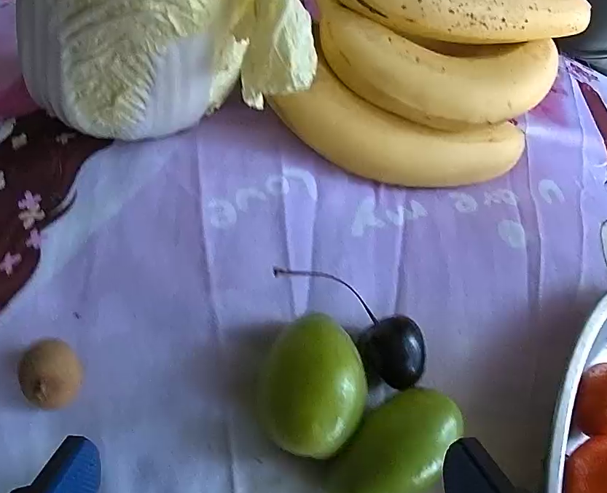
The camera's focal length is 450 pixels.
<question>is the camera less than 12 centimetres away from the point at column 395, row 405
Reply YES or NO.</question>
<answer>NO</answer>
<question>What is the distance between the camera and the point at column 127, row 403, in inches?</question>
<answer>The point at column 127, row 403 sits about 6.0 inches away.</answer>
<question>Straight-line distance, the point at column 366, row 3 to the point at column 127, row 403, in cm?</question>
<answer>About 19.4 centimetres.</answer>
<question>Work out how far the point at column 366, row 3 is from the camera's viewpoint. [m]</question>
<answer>I'd say 0.175 metres.</answer>
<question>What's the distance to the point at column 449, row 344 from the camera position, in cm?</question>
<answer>Maybe 18.8 centimetres.</answer>
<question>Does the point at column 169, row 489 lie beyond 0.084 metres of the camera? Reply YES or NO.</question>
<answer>YES</answer>
